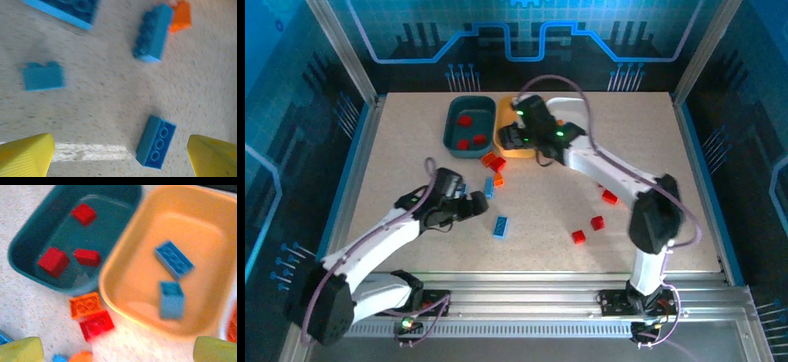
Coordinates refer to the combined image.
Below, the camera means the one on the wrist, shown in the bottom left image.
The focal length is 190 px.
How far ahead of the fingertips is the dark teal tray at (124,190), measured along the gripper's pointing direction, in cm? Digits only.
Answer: 34.0
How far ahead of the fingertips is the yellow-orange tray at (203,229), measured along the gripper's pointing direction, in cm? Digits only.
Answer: 28.6
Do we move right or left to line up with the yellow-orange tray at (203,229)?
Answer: right
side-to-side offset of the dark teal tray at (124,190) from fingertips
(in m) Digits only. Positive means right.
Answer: +0.015
